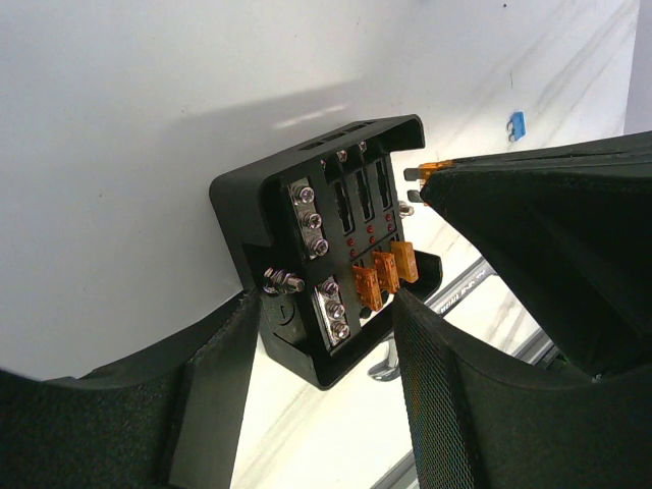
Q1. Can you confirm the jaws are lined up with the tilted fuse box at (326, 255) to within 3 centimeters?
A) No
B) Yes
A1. B) Yes

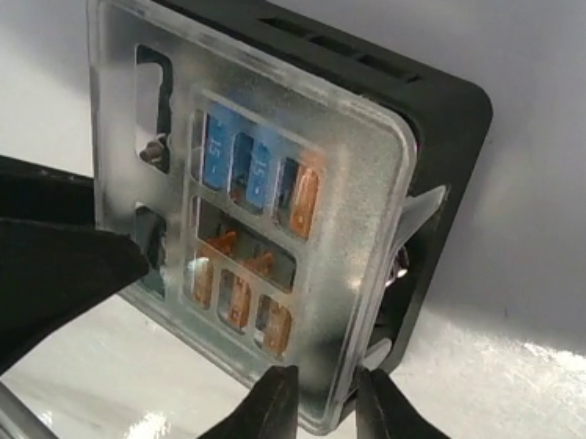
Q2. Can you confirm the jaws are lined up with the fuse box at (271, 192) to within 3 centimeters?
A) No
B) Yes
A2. A) No

